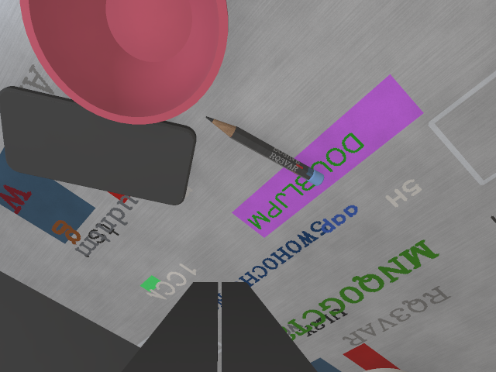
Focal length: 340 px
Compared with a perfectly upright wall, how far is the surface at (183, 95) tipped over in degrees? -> 7 degrees.
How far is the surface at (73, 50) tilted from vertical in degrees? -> 18 degrees.
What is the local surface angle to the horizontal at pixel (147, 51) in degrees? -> 0 degrees.
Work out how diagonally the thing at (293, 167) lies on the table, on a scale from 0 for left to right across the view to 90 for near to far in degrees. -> 32 degrees.
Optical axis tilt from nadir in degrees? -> 31 degrees.
